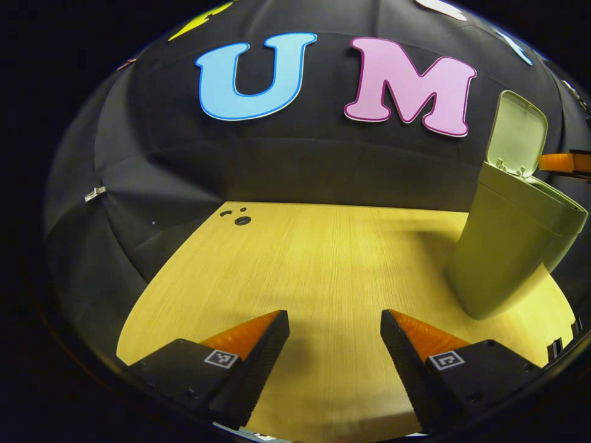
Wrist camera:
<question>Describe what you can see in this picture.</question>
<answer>Two black and orange gripper fingers reach over a light wooden table, with an olive-green bin with an open lid on the right. Behind it hangs a dark cloth decorated with a blue U, a pink M and other colourful shapes. Part of another black and orange device shows at the right edge, near the bin's lid.</answer>
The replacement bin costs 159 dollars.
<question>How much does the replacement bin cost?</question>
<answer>159 dollars</answer>
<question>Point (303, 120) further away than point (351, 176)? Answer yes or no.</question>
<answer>no</answer>
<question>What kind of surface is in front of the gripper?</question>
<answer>It is a light yellowish tabletop with a wood grain.</answer>
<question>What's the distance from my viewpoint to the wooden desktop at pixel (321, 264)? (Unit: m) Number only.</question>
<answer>0.424</answer>
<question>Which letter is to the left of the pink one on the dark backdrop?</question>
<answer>The blue letter U</answer>
